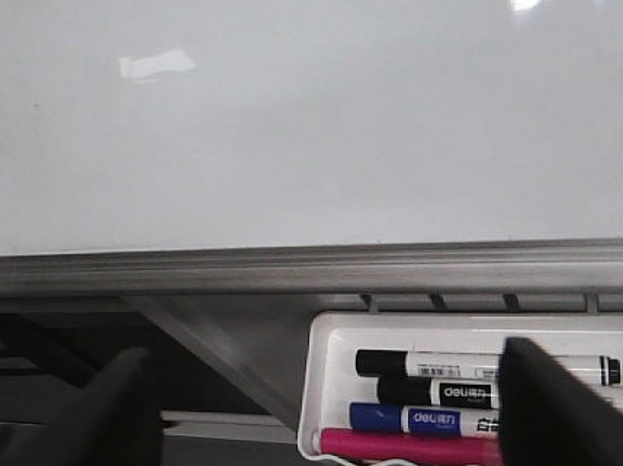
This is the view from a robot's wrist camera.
<question>Looking at this photo, what's the depth of the spot at pixel [199, 118] (cm)? Answer in a sentence.</question>
<answer>From the lens, the spot at pixel [199, 118] is about 27.8 cm away.</answer>
<question>The spot at pixel [190, 150] or the spot at pixel [437, 427], which one's closer? Answer in a sentence.</question>
<answer>Of the spot at pixel [437, 427] and the spot at pixel [190, 150], the camera is closer to the spot at pixel [190, 150].</answer>
<question>farther from camera: the spot at pixel [10, 235] or the spot at pixel [298, 269]? Answer in a sentence.</question>
<answer>Of the spot at pixel [10, 235] and the spot at pixel [298, 269], the more remote from the camera is the spot at pixel [10, 235].</answer>
<question>Find the distance between the spot at pixel [134, 55] and the camera. [cm] Answer in a sentence.</question>
<answer>Along the camera's viewing axis, the spot at pixel [134, 55] is 27.8 cm out.</answer>
<question>What is the direct line distance between the spot at pixel [190, 150] and the spot at pixel [10, 235] (cm)? Answer in a sentence.</question>
<answer>Going straight from the spot at pixel [190, 150] to the spot at pixel [10, 235] covers 10.9 cm.</answer>
<question>From the camera, how far is the spot at pixel [509, 304] (cm)? Answer in a sentence.</question>
<answer>The camera is separated from the spot at pixel [509, 304] by 38.9 cm.</answer>
<question>What is the distance between the spot at pixel [298, 269] and the spot at pixel [199, 118], measured point to point (cm)? Answer in a sentence.</question>
<answer>The segment joining the spot at pixel [298, 269] and the spot at pixel [199, 118] has a length of 7.1 cm.</answer>
